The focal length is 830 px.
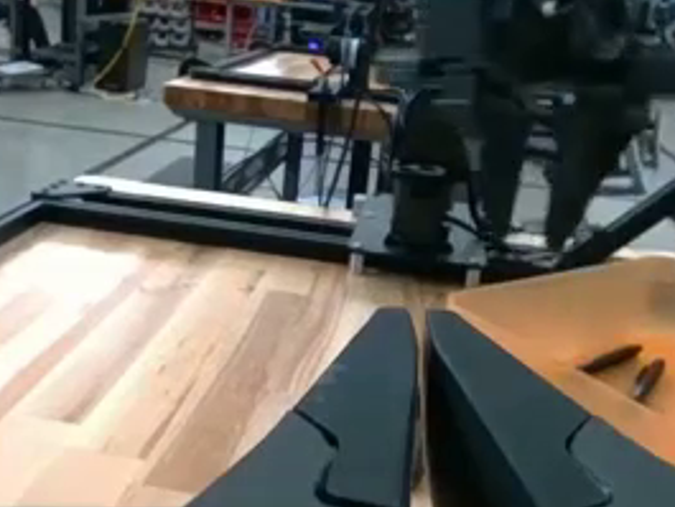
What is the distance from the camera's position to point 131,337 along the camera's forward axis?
56.9 centimetres

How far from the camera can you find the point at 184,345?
56.9cm

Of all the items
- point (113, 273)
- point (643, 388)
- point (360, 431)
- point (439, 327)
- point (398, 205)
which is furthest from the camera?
point (398, 205)

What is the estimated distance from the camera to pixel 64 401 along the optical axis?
481 millimetres

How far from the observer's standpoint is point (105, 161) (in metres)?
3.967

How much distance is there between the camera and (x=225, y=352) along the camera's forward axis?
1.846 feet

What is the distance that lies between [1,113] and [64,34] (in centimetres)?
67.8

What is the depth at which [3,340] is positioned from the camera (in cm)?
54.4

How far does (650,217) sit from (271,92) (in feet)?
3.487

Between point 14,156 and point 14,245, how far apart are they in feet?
11.186

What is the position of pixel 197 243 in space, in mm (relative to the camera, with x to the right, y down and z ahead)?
(-129, -10, 764)

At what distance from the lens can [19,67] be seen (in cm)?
501.7

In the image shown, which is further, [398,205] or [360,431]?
[398,205]

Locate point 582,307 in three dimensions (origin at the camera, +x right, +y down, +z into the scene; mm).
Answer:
(180, 39, 606)

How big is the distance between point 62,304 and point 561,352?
14.30 inches

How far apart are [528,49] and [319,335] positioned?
0.920ft

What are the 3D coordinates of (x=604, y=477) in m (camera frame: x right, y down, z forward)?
(0.020, 0.017, 0.064)

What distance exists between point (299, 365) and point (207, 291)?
0.453ft

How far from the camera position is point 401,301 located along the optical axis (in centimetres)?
67.4

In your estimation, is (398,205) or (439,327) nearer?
(439,327)

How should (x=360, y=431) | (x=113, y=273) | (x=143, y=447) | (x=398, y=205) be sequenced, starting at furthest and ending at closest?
1. (x=398, y=205)
2. (x=113, y=273)
3. (x=143, y=447)
4. (x=360, y=431)

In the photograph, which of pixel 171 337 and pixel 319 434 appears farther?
pixel 171 337

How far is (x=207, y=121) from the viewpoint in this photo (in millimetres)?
1738
